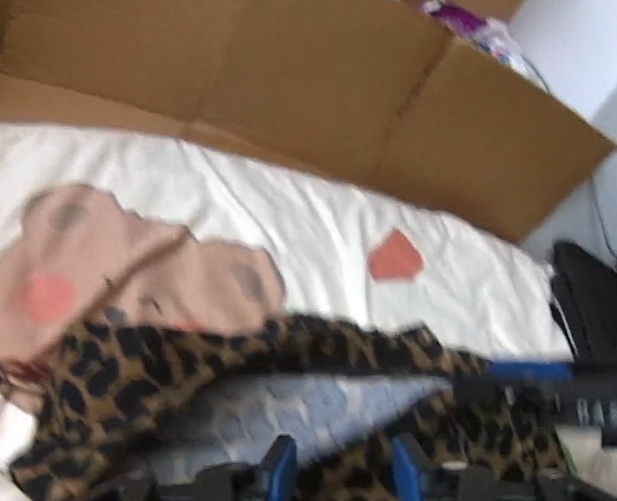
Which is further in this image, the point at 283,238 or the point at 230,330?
the point at 283,238

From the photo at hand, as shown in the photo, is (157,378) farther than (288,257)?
No

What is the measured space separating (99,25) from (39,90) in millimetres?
100

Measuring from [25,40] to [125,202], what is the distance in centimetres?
29.3

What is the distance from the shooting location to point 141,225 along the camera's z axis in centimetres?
31.2

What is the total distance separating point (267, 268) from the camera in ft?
1.10

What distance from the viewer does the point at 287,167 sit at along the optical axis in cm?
48.2

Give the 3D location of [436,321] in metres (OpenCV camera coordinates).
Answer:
(0.109, 0.059, 0.372)

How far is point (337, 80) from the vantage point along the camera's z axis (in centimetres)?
44.0

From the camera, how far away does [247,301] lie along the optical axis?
0.31 m

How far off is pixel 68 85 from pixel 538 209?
1.864 feet

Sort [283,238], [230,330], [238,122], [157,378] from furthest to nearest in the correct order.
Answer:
1. [238,122]
2. [283,238]
3. [230,330]
4. [157,378]

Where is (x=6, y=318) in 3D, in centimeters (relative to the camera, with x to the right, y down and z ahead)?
(-17.9, 3.1, 22.3)

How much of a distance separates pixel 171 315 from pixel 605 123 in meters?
0.48

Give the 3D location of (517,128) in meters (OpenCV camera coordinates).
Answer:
(0.217, -0.137, 0.434)

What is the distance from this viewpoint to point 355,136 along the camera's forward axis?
478 mm

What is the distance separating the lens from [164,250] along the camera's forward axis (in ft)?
1.01

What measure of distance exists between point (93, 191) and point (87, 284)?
0.293ft

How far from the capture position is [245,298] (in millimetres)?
308

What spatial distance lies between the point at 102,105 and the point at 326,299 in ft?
1.08

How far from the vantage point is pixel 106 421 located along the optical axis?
0.588 feet

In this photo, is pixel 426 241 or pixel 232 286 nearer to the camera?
pixel 232 286

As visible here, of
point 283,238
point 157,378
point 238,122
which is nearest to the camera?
point 157,378
